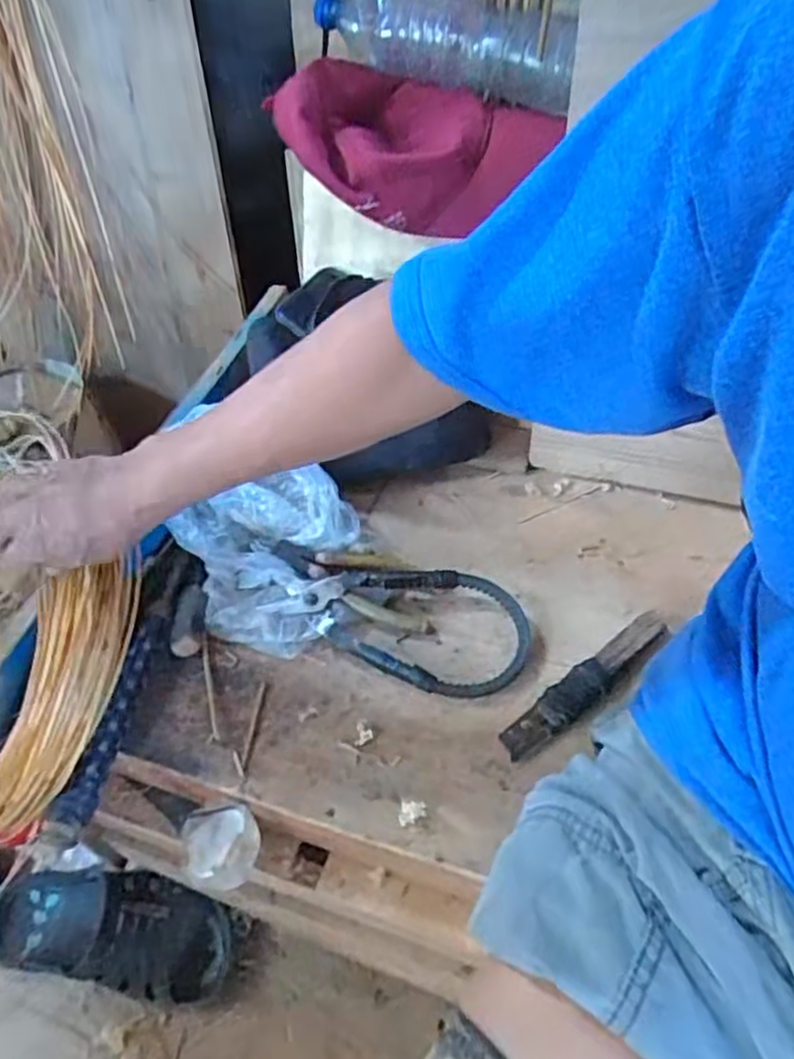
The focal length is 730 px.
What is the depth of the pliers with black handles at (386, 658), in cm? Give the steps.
Edges: (321, 635), (533, 635)
Actual span ≈ 17.4 cm
Span in pixels = 533 - 321 = 212 px
Depth = focal length × actual span / span in pixels = 730 × 17.4 / 212 = 59.9 cm
